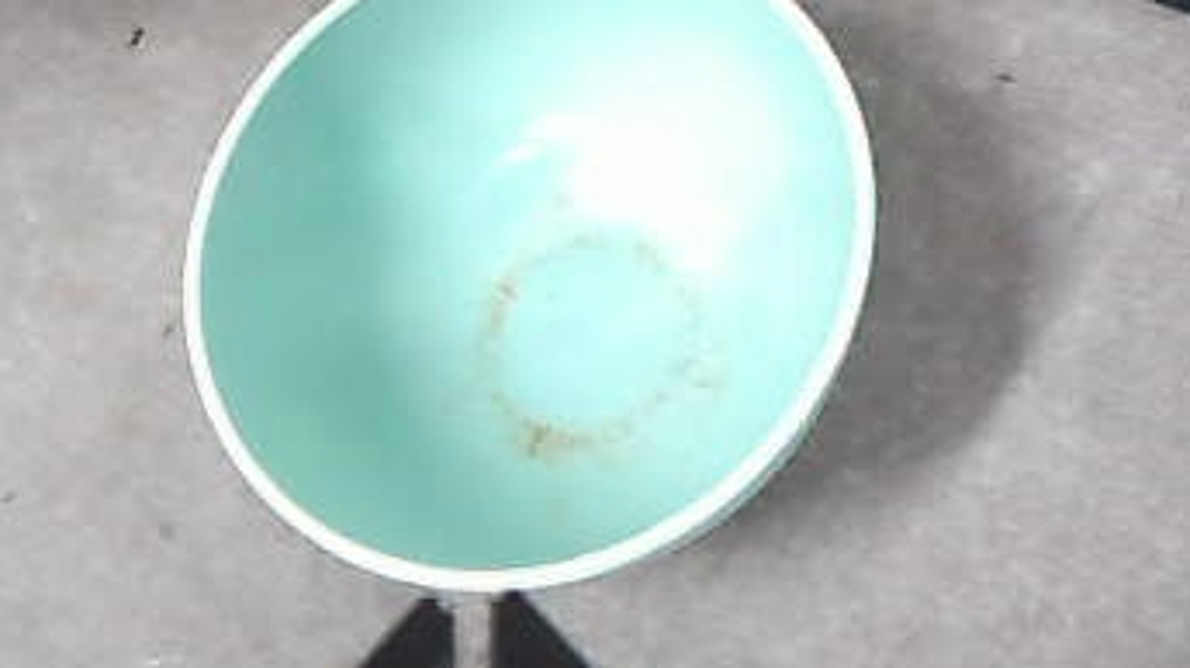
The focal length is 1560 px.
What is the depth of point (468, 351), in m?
0.315
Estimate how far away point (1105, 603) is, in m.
0.260
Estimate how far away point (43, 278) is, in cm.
35.7
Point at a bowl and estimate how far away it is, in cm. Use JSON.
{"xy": [524, 275], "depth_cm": 31.7}
